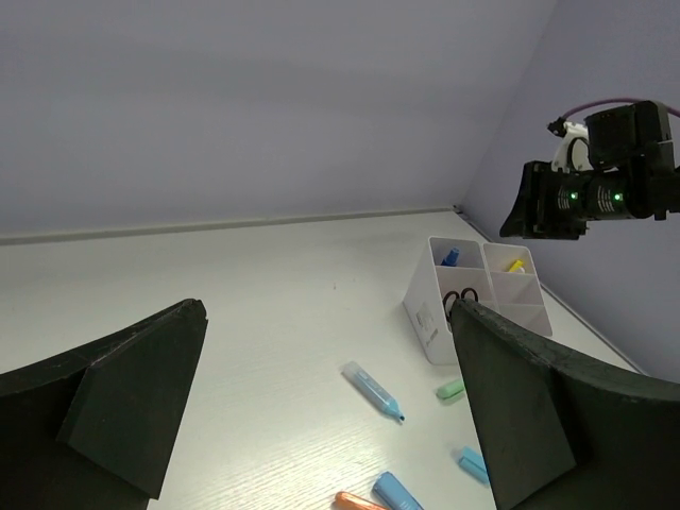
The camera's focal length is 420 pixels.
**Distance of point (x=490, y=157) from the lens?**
39.8 in.

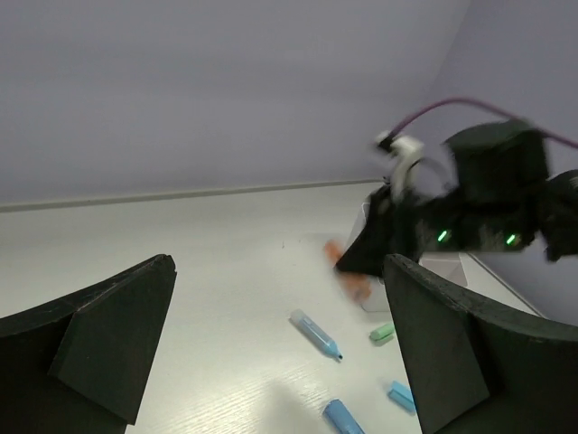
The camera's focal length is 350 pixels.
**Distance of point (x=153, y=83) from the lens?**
24.6 in.

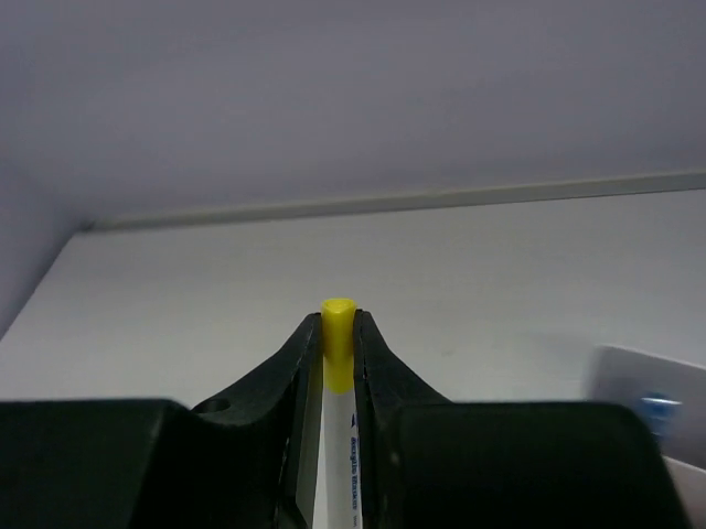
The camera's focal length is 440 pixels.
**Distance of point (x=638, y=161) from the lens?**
18.6 in.

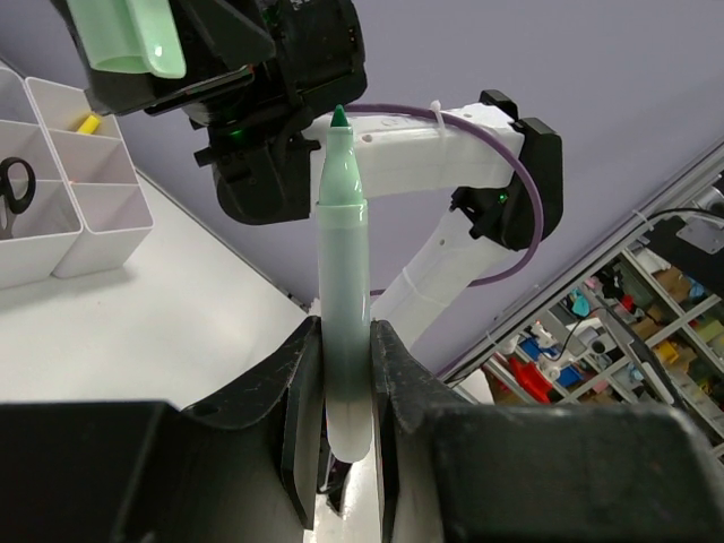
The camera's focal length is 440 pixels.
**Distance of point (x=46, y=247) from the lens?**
15.5 in.

